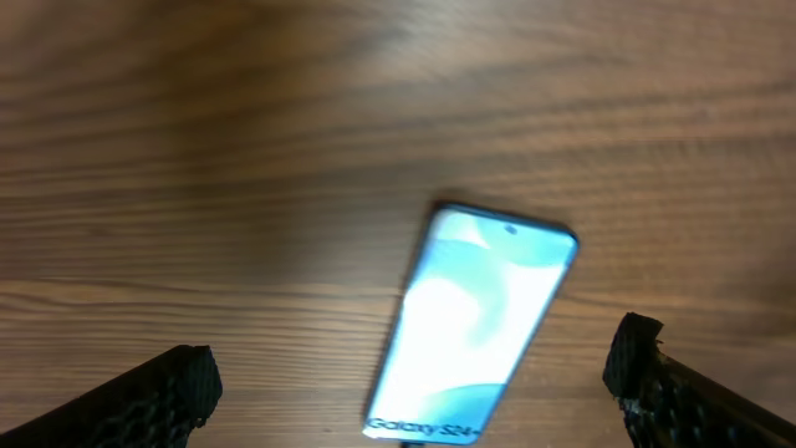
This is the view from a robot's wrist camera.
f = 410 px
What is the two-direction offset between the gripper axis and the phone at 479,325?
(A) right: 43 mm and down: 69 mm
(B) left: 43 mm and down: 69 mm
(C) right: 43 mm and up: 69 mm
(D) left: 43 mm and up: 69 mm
(A) right: 43 mm and down: 69 mm
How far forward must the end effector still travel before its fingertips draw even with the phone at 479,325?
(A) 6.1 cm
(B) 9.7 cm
(B) 9.7 cm
